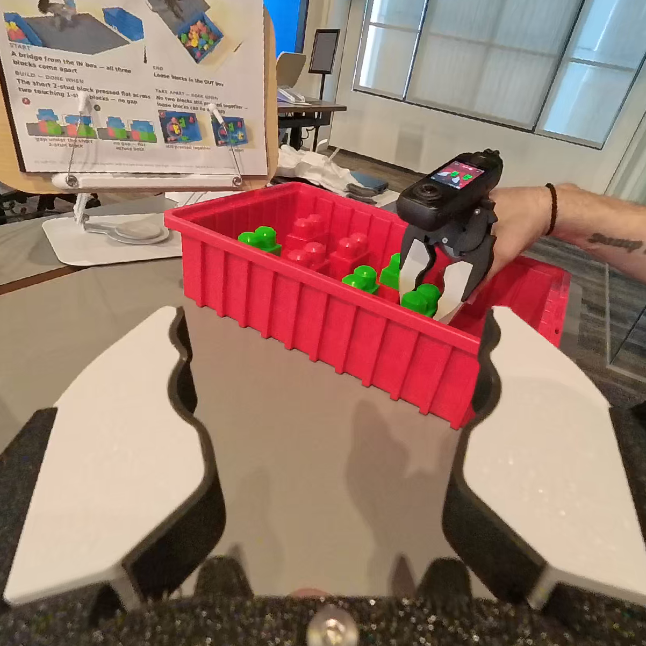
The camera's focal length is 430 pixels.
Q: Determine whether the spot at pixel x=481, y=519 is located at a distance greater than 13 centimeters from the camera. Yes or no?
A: no
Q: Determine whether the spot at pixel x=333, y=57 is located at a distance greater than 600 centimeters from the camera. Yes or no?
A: no
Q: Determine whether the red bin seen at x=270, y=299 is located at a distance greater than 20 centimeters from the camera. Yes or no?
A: yes
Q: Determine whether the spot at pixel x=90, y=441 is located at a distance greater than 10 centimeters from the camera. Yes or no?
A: no
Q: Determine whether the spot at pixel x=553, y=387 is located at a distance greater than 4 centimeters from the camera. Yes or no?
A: yes
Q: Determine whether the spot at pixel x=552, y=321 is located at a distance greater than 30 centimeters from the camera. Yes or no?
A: yes
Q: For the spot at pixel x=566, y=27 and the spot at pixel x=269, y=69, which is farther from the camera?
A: spot at pixel x=566, y=27
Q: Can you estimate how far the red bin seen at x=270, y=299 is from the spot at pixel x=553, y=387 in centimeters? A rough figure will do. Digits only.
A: 38
